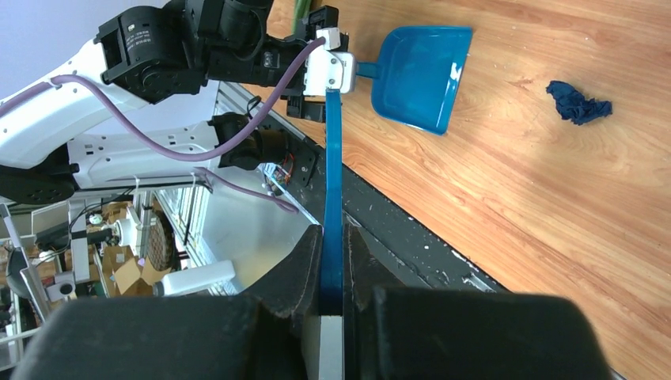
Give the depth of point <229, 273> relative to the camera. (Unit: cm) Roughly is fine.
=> about 84 centimeters
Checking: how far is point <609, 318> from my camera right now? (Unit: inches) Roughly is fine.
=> about 13 inches
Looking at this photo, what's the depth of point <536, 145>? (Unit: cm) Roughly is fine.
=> about 35 centimeters
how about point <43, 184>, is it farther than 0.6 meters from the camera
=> no
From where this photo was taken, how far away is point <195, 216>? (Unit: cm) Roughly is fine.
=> about 101 centimeters
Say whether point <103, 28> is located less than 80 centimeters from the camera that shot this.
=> yes
